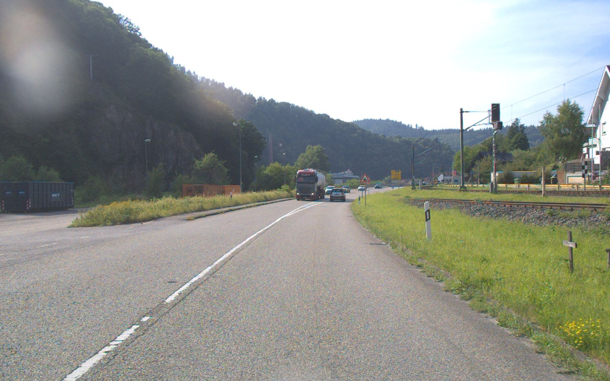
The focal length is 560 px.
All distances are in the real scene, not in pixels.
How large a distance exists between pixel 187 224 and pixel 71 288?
49.8ft

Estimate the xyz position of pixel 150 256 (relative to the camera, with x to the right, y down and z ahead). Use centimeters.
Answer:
(-349, 143, 1268)

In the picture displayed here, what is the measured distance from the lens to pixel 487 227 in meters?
17.6

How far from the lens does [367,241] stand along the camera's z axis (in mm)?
16978

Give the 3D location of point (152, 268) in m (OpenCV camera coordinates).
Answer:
(-2.98, 1.45, 10.98)

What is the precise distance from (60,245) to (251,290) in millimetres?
9186

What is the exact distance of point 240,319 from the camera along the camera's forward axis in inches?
266

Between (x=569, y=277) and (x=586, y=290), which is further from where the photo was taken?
(x=569, y=277)

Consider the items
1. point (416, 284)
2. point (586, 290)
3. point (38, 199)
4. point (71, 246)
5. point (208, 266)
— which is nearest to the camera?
point (586, 290)

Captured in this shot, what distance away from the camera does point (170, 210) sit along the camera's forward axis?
30354 millimetres

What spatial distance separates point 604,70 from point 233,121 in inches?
1565

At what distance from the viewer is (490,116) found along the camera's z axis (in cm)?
4242

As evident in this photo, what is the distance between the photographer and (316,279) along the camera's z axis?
9.68 m

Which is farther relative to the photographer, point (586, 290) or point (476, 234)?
point (476, 234)

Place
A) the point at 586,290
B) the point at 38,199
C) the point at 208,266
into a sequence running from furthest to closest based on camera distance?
the point at 38,199, the point at 208,266, the point at 586,290

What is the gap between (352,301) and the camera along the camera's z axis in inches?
306

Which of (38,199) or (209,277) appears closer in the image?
(209,277)

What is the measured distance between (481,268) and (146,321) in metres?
5.38

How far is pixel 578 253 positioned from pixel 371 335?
20.2 feet

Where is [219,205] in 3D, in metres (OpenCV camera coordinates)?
(-6.33, 1.02, 41.75)

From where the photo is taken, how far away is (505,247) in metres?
12.3

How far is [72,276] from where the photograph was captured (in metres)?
9.86

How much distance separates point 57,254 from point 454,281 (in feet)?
29.8
